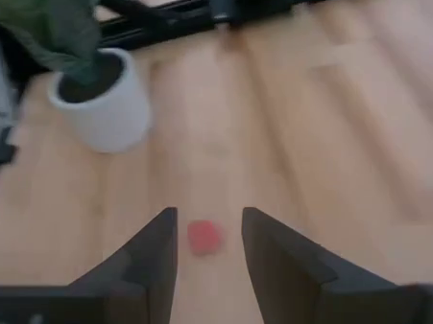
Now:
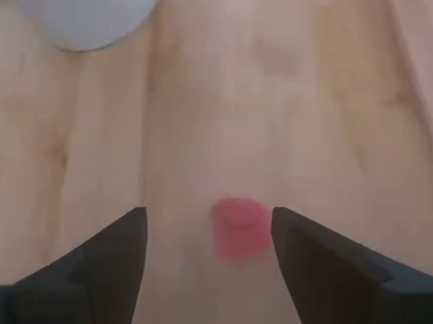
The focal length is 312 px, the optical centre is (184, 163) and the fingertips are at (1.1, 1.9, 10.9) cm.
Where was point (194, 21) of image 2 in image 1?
[173, 133]
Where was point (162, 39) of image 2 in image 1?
[156, 145]
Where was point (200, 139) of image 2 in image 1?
[180, 192]
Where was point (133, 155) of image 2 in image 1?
[143, 205]
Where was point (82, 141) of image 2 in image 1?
[112, 201]
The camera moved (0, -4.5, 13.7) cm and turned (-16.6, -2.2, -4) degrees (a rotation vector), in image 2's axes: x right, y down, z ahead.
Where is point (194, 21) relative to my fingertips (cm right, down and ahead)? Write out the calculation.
Match in image 1: (173, 133)
Lens distortion: small, but the point shifts too little to triangulate reliably
Estimated depth ≈ 19.4 cm
Right of the camera = (x - centre x) * depth / focal length = (194 - 184) * 19.4 / 312 = 0.6 cm
Down from the camera = (y - centre y) * depth / focal length = (21 - 163) * 19.4 / 312 = -8.8 cm
Offset = (right, down, depth) - fingertips = (0.6, -8.8, 19.4) - (1.1, 1.9, 10.9) = (-0.5, -10.7, 8.5) cm
Would closing now pinch that exact spot? no
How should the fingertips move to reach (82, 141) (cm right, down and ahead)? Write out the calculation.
Match in image 1: (112, 201)
Lens distortion: small
Without the rotation = (112, 201) rotated by (16.6, 2.2, 4) degrees = (125, 105)
Shift in x = 125 - 82 = 43 px
Pixels from centre = 125 - 184 = -59 px
Depth = (focal length * move right - pixels from centre * move ahead) / shift = (312 * 0 - (-59) * 13.7) / 43 = (0 - (-808.3)) / 43 = 808.3 / 43 = 18.8 cm
Right of the camera = (x - centre x) * depth / focal length = (82 - 184) * 18.8 / 312 = -6.1 cm
Down from the camera = (y - centre y) * depth / focal length = (141 - 163) * 18.8 / 312 = -1.3 cm
Offset = (right, down, depth) - fingertips = (-6.1, -1.3, 18.8) - (1.1, 1.9, 10.9) = (-7.2, -3.2, 7.9) cm
Would closing now pinch that exact spot? no
